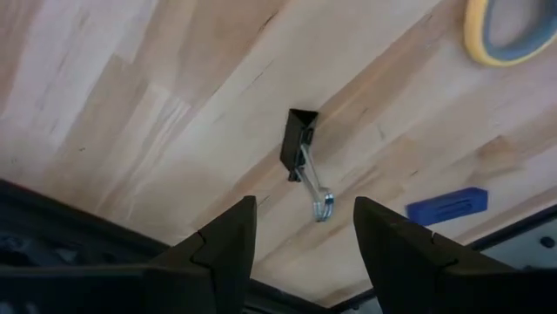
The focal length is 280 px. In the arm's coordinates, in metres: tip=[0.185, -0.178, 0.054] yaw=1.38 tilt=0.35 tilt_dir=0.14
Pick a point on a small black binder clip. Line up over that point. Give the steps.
Small black binder clip: at (299, 153)
Spot straight below the gripper: (290, 140)
Offset right in the image ≈ 0.004 m
Offset up in the image ≈ -0.004 m
Image right, in the arm's axes = (cos(yaw), sin(yaw)) = (cos(1.38), sin(1.38)) = (0.190, 0.982)
Image up, in the arm's axes = (-sin(yaw), cos(yaw)) = (-0.982, 0.190)
Move = offset right × image right + offset up × image up = 0.004 × (0.190, 0.982) + (-0.004) × (-0.982, 0.190) = (0.005, 0.003) m
New position = tip + move = (0.185, -0.178) + (0.005, 0.003) = (0.190, -0.175) m
Length of the move = √(0.005² + 0.003²) = 0.006 m
Lined up already (within 0.02 m)? 0.006 < 0.02, so yes
